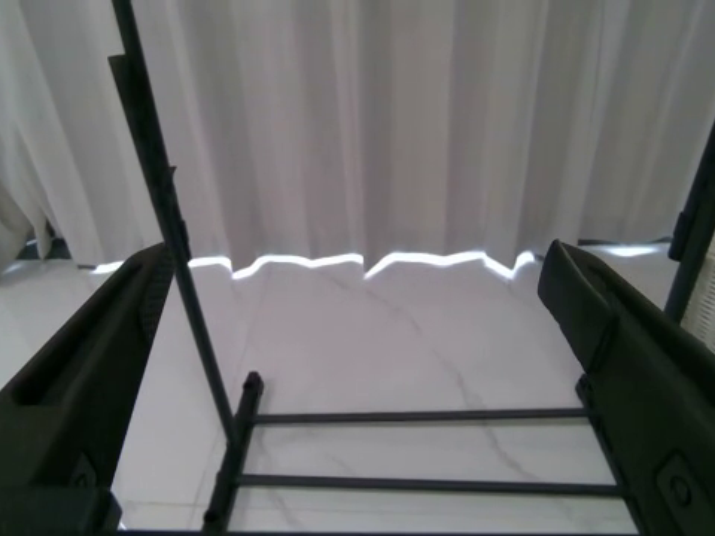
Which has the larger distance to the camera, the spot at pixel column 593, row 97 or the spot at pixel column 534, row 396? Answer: the spot at pixel column 593, row 97
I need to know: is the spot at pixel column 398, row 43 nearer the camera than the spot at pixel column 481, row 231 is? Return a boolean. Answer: true
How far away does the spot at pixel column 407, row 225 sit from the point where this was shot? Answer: ~4.9 feet
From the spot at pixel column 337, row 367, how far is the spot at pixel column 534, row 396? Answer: ~1.4 feet
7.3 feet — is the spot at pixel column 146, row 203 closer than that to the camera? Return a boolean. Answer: true
